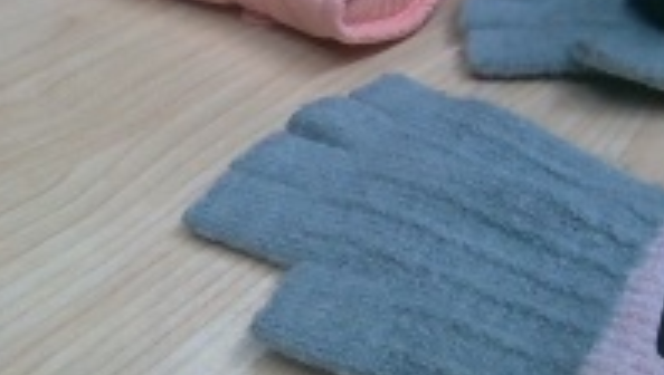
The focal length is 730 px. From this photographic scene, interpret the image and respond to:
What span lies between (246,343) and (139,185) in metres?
0.069

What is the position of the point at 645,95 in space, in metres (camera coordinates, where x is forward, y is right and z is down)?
(0.258, 0.104, -0.031)

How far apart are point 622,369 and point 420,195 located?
64 millimetres

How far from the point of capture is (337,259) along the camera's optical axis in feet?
0.583

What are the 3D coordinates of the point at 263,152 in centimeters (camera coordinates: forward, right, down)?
(21.1, -2.0, -1.0)

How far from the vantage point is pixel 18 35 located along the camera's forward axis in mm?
291

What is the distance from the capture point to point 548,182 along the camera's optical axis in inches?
7.76

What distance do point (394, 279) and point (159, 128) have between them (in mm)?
104

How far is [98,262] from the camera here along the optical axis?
184 mm

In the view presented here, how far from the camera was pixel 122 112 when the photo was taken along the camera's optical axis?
243 millimetres

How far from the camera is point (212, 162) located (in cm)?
22.2

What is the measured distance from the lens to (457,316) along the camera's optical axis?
16.2 cm

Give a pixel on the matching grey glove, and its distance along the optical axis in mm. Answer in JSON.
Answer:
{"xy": [474, 256], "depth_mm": 176}

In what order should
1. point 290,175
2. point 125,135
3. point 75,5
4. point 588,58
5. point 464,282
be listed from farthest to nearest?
point 75,5 > point 588,58 > point 125,135 > point 290,175 > point 464,282

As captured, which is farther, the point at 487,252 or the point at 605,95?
the point at 605,95

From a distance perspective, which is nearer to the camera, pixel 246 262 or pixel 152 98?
pixel 246 262

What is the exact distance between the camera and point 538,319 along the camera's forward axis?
6.38 inches

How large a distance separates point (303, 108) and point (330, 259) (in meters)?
0.065
